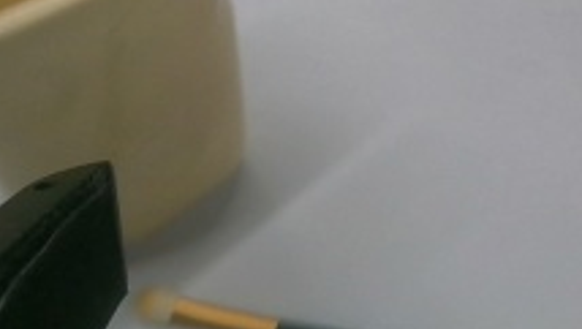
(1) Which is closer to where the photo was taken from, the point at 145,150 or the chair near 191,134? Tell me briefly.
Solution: I don't see any chair in this image.
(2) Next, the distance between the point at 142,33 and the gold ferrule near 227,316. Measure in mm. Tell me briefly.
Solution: The Euclidean distance from the point at 142,33 to the gold ferrule near 227,316 measures 100 millimetres.
